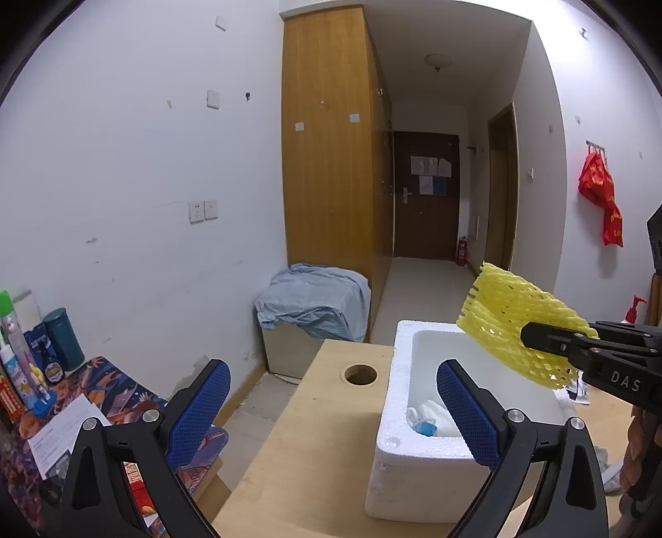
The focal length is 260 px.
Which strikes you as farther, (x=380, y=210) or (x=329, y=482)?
(x=380, y=210)

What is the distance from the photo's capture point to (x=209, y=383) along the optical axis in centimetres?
8.9

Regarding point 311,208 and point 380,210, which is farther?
point 380,210

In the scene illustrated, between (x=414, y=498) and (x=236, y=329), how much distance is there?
123.7 cm

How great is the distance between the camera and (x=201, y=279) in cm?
97.7

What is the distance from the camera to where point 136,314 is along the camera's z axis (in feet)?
2.174

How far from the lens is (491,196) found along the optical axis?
2351 mm

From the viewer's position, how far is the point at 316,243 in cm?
167.5

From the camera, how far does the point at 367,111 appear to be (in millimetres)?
1264

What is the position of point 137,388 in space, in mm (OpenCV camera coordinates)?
(-383, 197, 364)

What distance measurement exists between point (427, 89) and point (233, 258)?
337.8cm

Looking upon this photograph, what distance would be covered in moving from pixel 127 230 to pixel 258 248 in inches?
32.36

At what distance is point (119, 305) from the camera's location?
59.3 centimetres

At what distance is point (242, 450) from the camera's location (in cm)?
96.9

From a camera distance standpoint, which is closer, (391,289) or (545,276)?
(545,276)

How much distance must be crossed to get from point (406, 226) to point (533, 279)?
254.7cm

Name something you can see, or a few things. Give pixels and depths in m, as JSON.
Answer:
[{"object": "foam box", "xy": [397, 447], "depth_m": 0.136}]

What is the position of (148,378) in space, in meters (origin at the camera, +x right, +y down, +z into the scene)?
(-0.664, 0.324, 0.701)
